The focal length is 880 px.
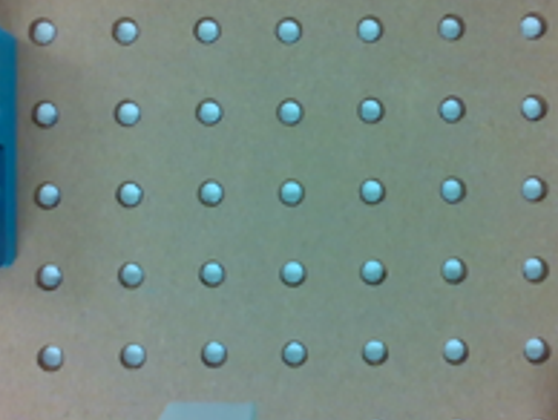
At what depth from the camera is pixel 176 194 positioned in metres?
0.277

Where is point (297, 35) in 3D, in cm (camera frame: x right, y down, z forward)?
(0.6, -5.5, 27.6)

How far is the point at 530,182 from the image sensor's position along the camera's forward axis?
27.7cm

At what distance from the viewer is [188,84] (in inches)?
10.85

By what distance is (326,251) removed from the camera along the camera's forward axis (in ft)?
0.908

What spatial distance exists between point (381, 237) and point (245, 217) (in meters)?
0.043

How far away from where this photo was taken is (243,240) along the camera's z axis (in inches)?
10.91

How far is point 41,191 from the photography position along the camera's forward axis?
278mm

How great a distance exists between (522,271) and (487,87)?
59 millimetres

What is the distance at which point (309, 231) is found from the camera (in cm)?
27.7

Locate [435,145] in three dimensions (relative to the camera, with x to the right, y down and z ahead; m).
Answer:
(0.049, -0.020, 0.275)

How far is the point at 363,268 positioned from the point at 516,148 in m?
0.061

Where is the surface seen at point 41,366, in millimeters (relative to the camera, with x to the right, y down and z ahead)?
(-74, 49, 280)

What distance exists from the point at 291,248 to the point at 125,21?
0.288 feet

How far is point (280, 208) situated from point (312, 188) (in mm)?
12

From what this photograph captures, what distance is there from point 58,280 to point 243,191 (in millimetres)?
64

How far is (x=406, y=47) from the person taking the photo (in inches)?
10.79

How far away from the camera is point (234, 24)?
27.5cm
